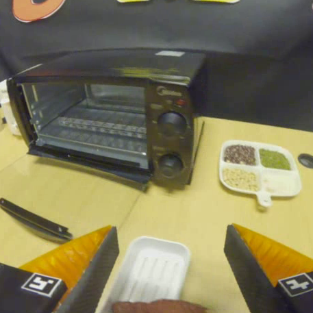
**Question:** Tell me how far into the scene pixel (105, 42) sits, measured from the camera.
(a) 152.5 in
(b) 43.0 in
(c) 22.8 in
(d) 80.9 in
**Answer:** c

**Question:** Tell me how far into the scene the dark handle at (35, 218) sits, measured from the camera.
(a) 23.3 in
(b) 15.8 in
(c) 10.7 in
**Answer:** c

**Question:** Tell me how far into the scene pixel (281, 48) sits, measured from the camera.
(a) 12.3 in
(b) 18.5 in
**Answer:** b

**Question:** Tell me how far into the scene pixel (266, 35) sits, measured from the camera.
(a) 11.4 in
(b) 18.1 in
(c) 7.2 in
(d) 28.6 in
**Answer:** b

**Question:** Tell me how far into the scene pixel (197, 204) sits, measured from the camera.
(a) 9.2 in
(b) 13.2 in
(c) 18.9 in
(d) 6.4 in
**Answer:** b

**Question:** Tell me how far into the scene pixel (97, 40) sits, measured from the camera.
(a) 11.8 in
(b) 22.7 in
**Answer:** b

